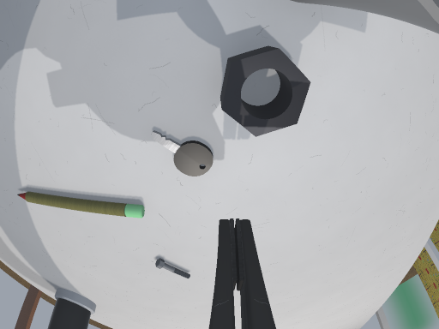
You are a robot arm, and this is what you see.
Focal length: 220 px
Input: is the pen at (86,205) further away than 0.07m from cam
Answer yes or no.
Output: yes
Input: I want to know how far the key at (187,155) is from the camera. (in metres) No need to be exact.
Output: 0.13m
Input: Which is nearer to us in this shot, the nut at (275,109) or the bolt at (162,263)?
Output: the nut
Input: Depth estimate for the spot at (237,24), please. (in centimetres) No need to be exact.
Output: 9cm
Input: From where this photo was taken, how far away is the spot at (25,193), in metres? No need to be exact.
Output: 0.14m
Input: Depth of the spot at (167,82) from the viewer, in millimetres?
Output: 108mm
